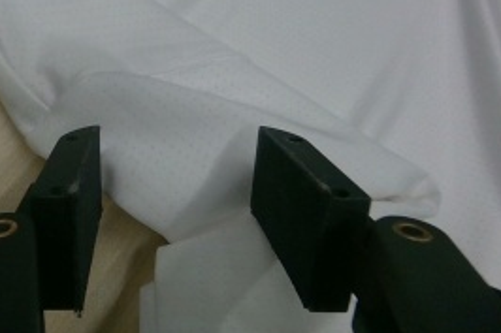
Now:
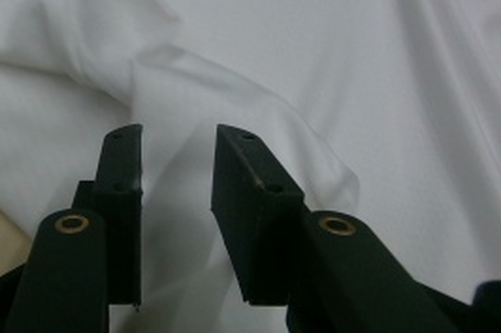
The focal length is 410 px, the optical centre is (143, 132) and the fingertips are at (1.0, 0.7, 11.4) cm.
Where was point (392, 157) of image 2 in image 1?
[440, 164]
